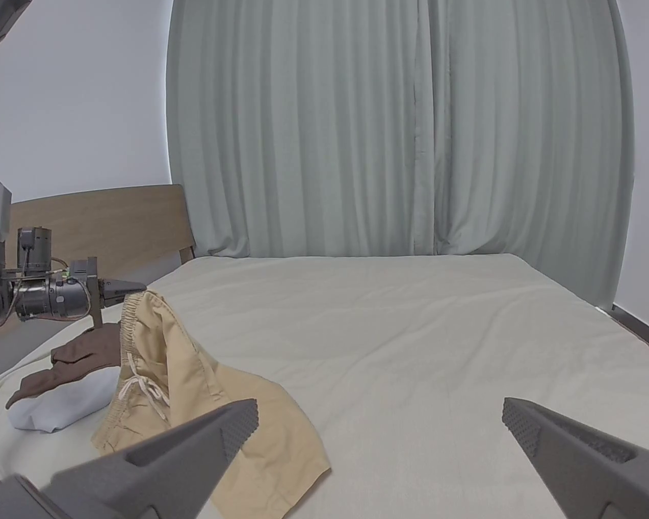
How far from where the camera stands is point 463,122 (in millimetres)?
1140

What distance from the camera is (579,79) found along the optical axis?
85.3cm

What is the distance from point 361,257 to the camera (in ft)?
4.750

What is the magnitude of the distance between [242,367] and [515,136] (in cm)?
153.8

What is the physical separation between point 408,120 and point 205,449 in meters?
1.482

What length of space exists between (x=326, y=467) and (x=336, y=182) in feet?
4.306

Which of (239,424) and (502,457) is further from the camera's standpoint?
(502,457)

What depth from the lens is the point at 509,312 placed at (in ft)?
2.188

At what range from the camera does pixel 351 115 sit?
1.278 metres

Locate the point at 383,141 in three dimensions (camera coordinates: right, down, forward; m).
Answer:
(0.289, -0.623, 1.302)

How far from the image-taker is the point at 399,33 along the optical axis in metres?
1.114

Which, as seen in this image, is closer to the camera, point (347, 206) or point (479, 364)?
point (479, 364)

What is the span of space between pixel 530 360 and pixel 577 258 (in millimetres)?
1246

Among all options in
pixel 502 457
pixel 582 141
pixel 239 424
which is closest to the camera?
pixel 239 424

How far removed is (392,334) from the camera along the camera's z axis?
2.147ft

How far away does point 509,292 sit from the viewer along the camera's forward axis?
0.800m

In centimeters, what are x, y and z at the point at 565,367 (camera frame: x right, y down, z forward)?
(51.0, 23.6, 39.2)

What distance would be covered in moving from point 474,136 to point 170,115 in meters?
1.766

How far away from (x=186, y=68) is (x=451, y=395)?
2006mm

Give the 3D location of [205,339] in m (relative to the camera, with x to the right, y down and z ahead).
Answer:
(-0.344, 0.220, 0.724)

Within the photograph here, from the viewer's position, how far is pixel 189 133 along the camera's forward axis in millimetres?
1460

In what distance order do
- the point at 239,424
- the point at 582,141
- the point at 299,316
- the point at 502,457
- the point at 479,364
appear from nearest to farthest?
the point at 239,424 < the point at 502,457 < the point at 479,364 < the point at 299,316 < the point at 582,141

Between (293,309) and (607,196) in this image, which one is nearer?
(293,309)
